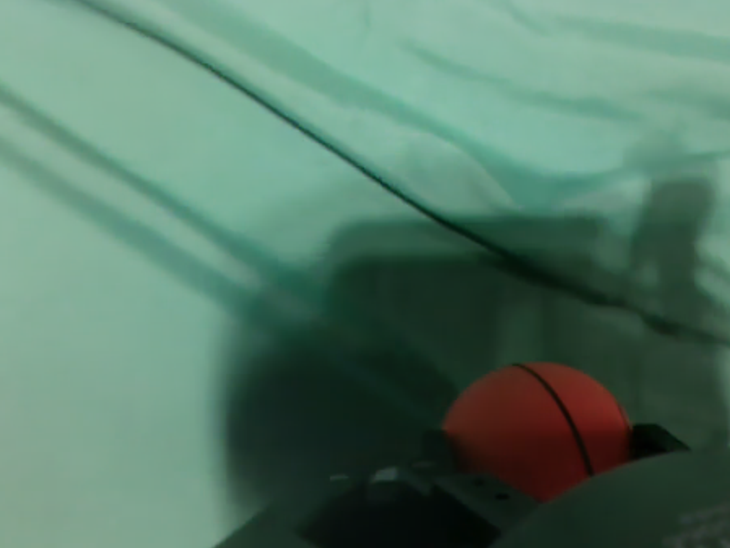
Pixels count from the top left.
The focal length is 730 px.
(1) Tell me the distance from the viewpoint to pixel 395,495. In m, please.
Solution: 0.135 m
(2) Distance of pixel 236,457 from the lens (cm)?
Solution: 28.1 cm
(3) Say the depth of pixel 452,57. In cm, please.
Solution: 25.7 cm
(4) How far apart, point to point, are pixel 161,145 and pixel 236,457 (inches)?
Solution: 4.6 in
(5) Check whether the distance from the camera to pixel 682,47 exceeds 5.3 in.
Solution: yes
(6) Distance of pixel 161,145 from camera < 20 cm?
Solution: no
